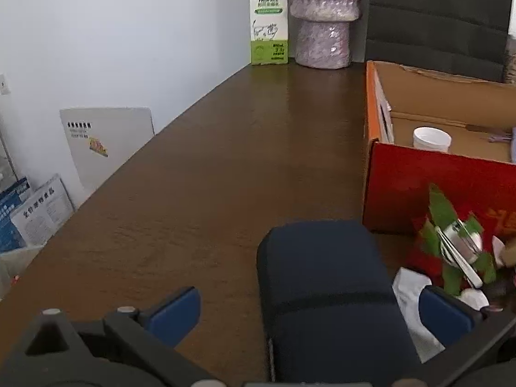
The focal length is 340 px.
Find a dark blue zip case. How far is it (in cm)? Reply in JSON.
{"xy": [326, 291], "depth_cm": 16.9}
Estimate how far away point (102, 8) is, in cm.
70.6
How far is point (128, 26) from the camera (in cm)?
73.2
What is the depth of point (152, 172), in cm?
31.5
